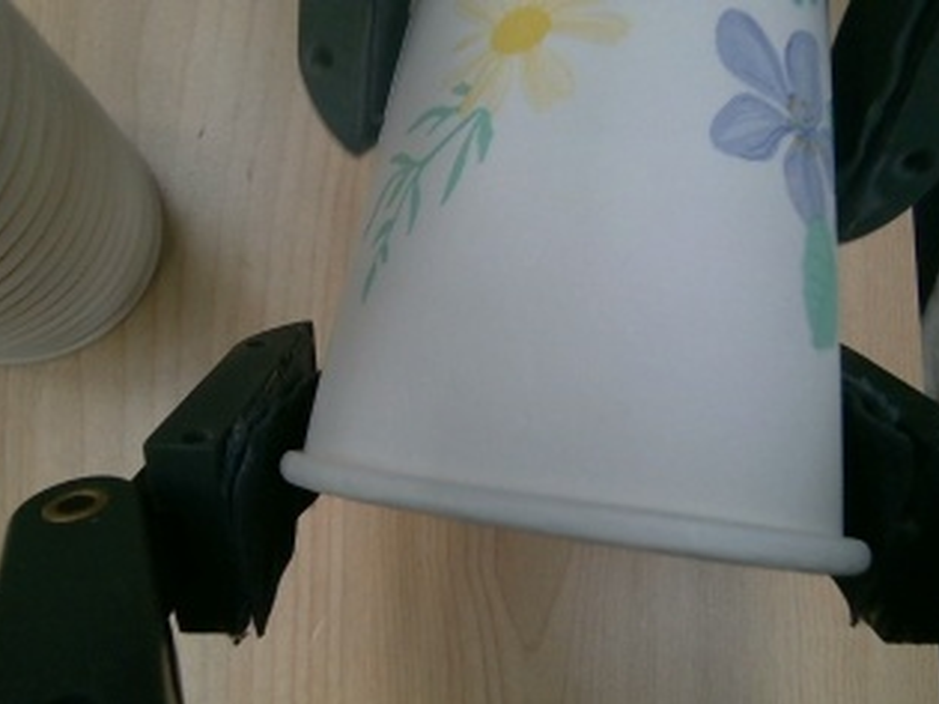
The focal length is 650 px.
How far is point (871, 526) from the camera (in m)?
0.072
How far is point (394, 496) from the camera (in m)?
0.054
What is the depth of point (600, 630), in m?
0.178
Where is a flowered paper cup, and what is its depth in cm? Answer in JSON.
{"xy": [594, 299], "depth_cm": 5.4}
